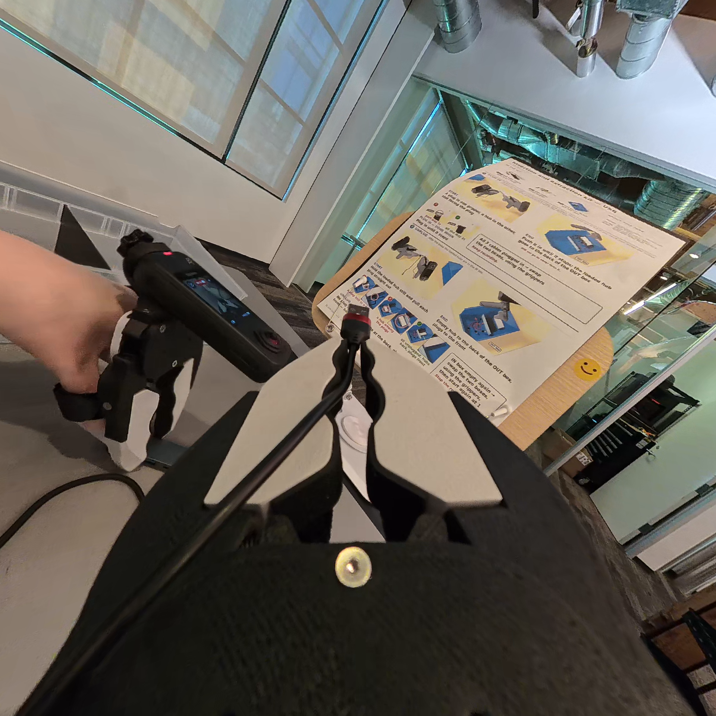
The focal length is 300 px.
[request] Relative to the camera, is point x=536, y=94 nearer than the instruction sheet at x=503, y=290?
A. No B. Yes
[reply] A
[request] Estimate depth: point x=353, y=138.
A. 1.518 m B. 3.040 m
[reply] B
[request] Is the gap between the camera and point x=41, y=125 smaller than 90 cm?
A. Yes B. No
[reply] B
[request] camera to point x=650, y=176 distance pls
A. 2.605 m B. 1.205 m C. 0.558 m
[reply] A
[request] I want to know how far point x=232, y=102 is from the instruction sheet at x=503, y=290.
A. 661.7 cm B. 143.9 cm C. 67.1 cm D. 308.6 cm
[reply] D
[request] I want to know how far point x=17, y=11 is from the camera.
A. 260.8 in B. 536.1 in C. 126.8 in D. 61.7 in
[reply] D
